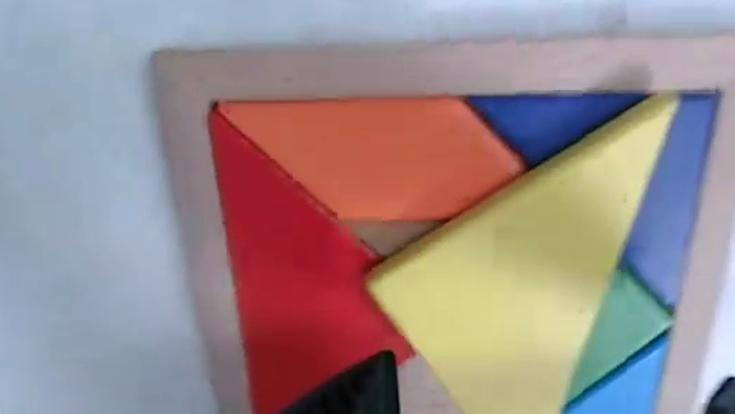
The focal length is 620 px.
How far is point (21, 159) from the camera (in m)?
0.13
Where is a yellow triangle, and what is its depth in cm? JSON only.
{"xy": [496, 296], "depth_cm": 13.1}
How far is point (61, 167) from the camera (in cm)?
13.2
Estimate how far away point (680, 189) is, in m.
0.12
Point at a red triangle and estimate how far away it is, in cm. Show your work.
Location: (310, 317)
Edge pixels: (233, 266), (363, 246)
Span in the image = √((363 − 233)² + (266 − 246)²) = 132 px
Real span ≈ 2.9 cm
Distance = focal length × real span ÷ span in the image = 620 × 2.9 ÷ 132 = 13.6 cm
